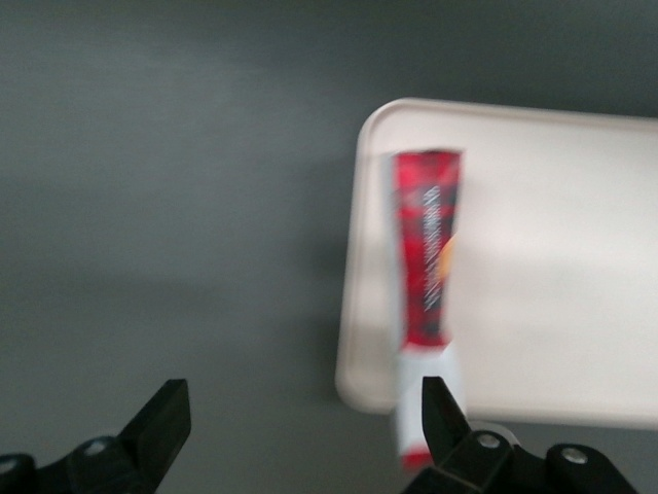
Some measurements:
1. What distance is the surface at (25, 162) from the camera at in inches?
Roughly 12.2 inches
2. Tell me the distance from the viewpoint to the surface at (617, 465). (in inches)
Roughly 14.7 inches
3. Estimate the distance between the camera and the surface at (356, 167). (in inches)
Roughly 12.5 inches
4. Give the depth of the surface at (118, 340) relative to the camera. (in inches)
Roughly 13.5 inches
